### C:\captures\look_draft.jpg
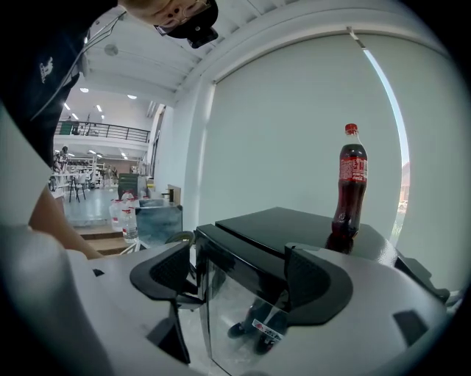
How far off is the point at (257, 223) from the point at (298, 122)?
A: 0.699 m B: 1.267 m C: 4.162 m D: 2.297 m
A
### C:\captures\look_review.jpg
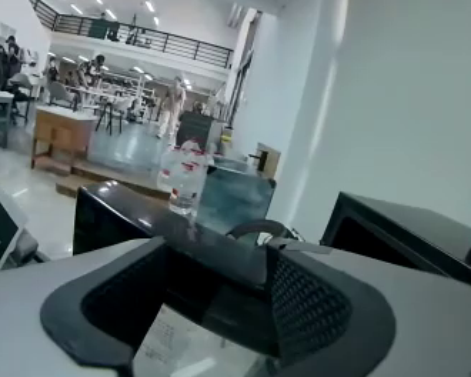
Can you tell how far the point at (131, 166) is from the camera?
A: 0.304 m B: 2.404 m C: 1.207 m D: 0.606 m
B
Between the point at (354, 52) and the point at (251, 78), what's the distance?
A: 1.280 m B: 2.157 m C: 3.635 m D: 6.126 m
B
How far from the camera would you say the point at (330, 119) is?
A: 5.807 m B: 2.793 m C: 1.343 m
C
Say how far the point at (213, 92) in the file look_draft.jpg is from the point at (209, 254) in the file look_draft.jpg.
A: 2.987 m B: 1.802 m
B
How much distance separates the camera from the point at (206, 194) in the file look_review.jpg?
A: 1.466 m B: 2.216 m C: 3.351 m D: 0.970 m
A
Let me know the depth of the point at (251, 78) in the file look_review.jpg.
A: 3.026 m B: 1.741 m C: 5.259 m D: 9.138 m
A
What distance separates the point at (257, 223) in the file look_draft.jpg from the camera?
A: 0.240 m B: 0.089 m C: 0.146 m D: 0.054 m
A
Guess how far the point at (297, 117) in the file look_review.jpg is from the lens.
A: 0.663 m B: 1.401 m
B
